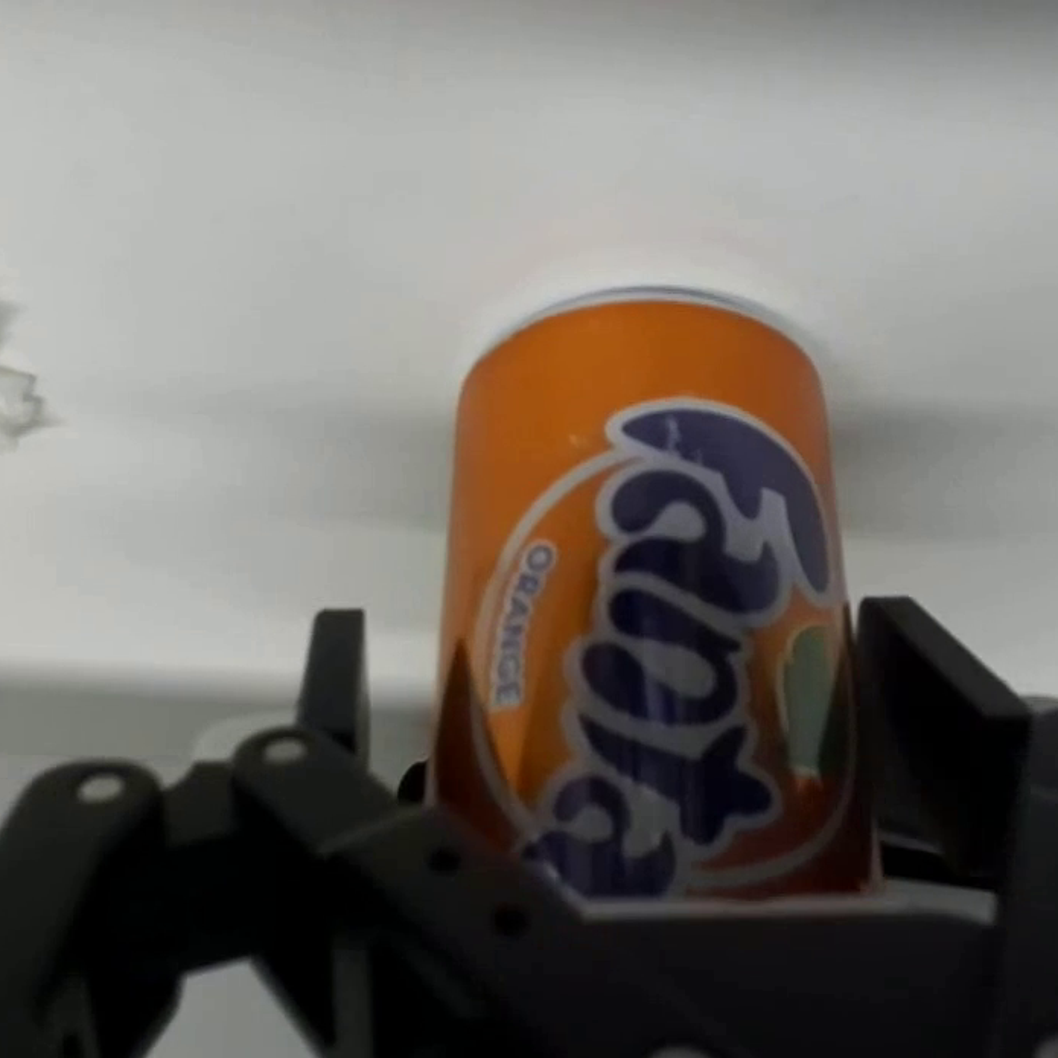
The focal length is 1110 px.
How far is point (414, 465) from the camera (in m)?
0.205
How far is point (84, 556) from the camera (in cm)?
25.0
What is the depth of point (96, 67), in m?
0.132
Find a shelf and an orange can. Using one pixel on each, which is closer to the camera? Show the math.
Shelf: pixel (215, 503), depth ≈ 22.3 cm
Orange can: pixel (641, 579), depth ≈ 13.5 cm
Comparison: 13.5 < 22.3
Closer: orange can
